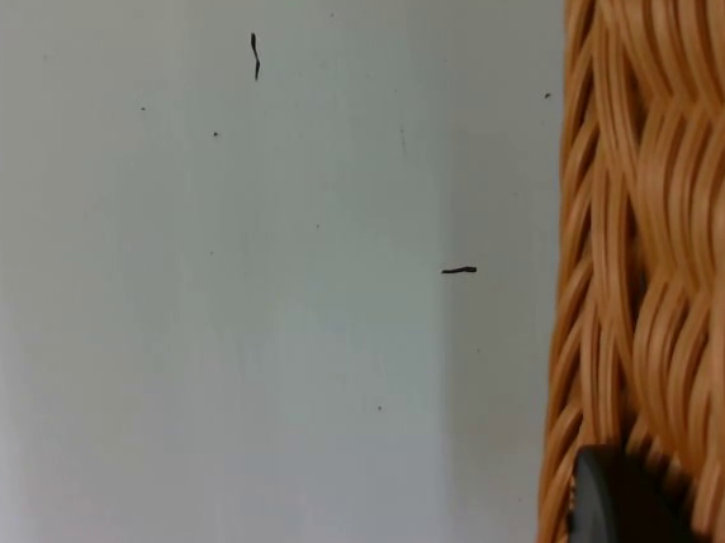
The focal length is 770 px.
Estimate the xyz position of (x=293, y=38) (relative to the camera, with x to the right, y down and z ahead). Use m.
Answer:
(-0.021, -0.072, 0.242)

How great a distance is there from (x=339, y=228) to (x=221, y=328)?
0.166 feet

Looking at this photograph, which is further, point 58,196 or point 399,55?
point 399,55

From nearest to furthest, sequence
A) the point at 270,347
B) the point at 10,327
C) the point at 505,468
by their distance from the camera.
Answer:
1. the point at 10,327
2. the point at 270,347
3. the point at 505,468

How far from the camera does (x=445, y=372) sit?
28.1cm

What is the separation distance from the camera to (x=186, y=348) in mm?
237

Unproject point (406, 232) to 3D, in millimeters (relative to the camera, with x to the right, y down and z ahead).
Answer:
(15, -14, 267)

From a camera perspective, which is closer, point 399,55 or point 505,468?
point 399,55

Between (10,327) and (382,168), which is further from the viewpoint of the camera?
(382,168)

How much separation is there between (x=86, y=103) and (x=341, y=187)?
0.082 m

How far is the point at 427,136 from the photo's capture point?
267mm

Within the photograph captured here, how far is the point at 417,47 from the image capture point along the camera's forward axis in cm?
26.1

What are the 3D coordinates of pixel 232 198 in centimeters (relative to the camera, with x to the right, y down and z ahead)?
(-4.0, -2.3, 23.8)

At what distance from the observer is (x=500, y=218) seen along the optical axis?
0.283 metres

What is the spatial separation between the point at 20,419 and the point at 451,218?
0.152m

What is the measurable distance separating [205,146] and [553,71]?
0.439 ft

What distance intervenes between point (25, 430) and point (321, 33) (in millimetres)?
148

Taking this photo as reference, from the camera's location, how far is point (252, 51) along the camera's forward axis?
237 mm

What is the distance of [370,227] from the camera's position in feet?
0.856

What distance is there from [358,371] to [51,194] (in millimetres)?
113

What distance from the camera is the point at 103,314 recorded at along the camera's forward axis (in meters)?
0.224

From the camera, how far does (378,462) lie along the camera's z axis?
0.273 meters

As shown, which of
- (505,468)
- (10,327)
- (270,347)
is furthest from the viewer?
(505,468)
